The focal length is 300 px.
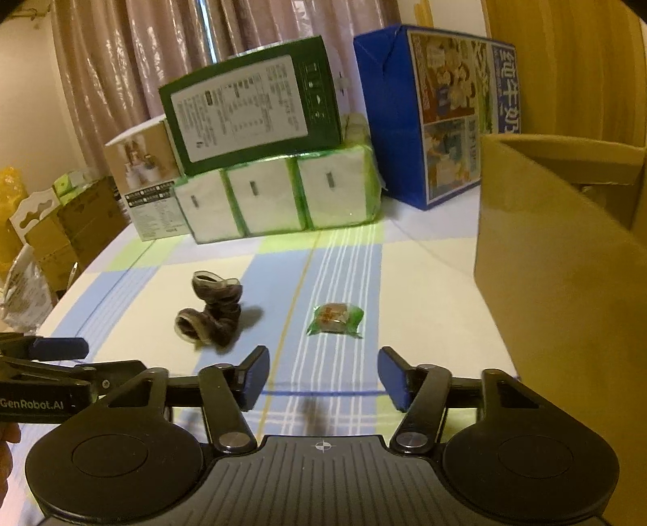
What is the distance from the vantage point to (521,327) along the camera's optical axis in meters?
0.16

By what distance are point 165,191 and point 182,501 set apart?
0.44m

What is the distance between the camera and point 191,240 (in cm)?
41.2

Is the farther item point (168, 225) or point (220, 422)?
point (168, 225)

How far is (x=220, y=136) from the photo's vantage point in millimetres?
305

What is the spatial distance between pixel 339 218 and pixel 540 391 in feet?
0.91

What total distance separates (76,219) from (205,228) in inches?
35.75

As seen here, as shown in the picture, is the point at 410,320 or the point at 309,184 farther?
the point at 309,184

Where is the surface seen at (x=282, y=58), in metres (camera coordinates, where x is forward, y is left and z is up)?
(0.245, 0.040, 0.224)

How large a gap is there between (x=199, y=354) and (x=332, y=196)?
0.22 m

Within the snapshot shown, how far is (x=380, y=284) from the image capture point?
26.7cm

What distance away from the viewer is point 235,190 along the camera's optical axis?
0.34 meters

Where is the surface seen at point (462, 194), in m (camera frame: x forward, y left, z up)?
(0.374, -0.193, 0.118)

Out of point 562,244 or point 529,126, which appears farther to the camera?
point 529,126

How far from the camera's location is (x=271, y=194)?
1.123 feet

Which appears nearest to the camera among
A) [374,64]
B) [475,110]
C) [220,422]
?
[220,422]

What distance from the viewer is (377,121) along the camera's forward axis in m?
0.34

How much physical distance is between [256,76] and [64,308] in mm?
432

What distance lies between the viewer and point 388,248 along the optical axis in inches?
12.15

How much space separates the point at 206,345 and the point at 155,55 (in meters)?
1.51

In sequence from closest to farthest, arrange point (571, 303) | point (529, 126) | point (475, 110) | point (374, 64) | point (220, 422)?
point (220, 422) → point (571, 303) → point (374, 64) → point (475, 110) → point (529, 126)

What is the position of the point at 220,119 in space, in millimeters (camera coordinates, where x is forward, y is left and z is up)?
(292, 114, 180)

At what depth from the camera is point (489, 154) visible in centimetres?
16.4
